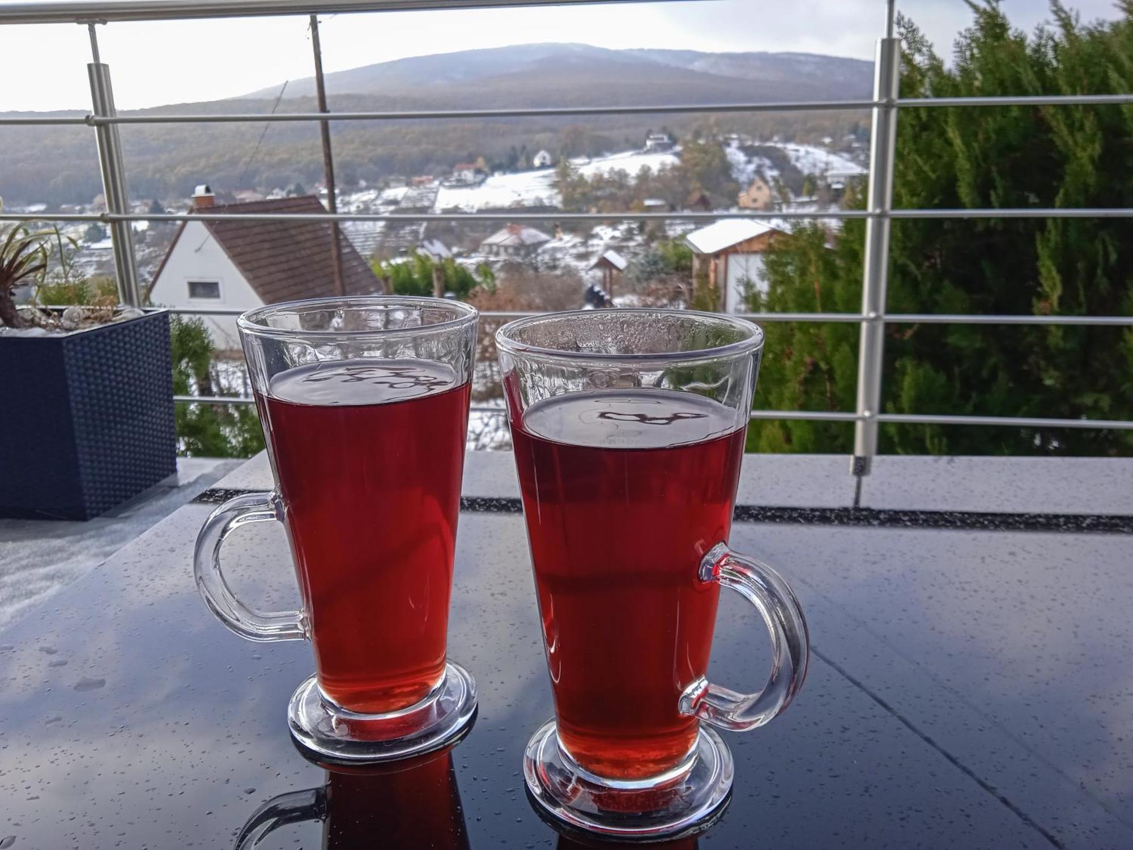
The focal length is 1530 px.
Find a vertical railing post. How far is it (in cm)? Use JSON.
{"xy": [877, 248], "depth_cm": 310.9}
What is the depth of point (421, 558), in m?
1.93
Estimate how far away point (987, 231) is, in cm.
457.6
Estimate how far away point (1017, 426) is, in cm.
459.9
